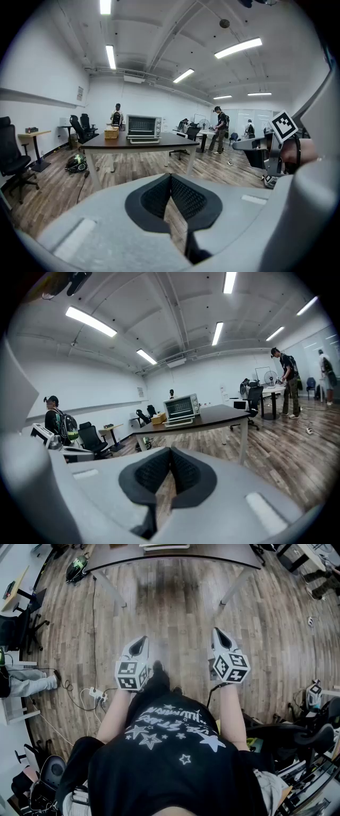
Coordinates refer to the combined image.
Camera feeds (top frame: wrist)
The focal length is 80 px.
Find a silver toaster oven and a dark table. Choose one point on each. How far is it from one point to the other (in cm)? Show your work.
Silver toaster oven: at (144, 126), depth ≈ 92.9 cm
Dark table: at (160, 144), depth ≈ 76.5 cm
Gap across the image ≈ 28.7 cm
Depth gap = 92.9 − 76.5 = 16.4 cm
Total distance = √(gap across the image² + depth gap²) = √(28.7² + 16.4²) = 33.1 cm
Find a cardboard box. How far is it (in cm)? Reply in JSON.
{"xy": [112, 132], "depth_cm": 74.2}
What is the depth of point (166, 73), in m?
3.752
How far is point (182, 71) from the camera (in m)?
3.520
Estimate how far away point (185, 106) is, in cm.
526.0
